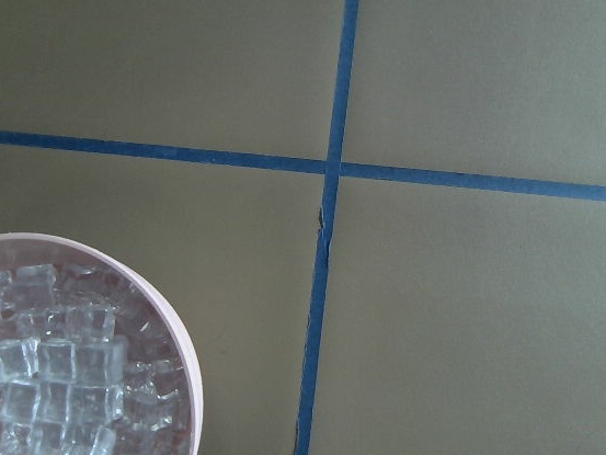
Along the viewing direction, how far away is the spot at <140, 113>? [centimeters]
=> ~38.4 centimeters
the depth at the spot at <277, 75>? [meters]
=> ~0.376 meters
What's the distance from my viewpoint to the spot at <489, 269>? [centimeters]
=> ~35.4 centimeters
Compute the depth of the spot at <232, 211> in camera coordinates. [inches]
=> ~14.7 inches
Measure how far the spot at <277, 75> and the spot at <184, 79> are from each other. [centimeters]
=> ~7.0 centimeters
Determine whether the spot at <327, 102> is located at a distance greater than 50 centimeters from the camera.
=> No
